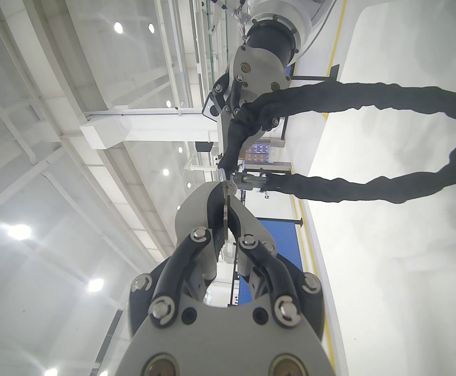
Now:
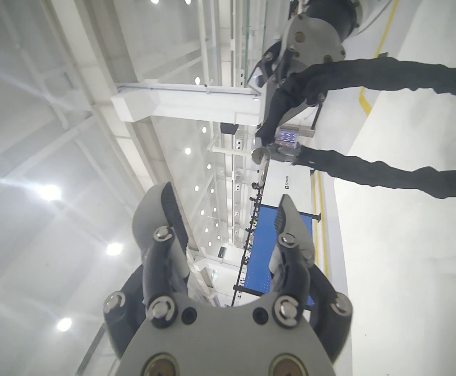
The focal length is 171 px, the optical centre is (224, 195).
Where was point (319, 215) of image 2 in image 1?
[301, 220]
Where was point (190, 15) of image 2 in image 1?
[156, 42]
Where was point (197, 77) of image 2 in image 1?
[168, 101]
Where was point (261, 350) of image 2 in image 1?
on the gripper
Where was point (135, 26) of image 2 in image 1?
[100, 56]
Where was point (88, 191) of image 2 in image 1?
[61, 225]
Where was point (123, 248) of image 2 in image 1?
[105, 283]
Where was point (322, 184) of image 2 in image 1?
hidden
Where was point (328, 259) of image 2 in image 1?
[316, 261]
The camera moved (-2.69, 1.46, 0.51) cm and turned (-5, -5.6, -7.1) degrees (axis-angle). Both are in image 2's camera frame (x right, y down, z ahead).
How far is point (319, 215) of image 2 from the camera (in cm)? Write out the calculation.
Same point in image 1: (301, 220)
Lens distortion: small
Without the rotation = (301, 220) rotated by (5, 5.6, 7.1) degrees = (318, 217)
Shift in y = 217 - 215 = 2 px, too small to triangulate
Estimated depth ≈ 288.8 cm
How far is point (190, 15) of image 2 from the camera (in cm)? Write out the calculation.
Same point in image 1: (156, 42)
Lens distortion: too large to triangulate
Estimated depth ≈ 374.2 cm
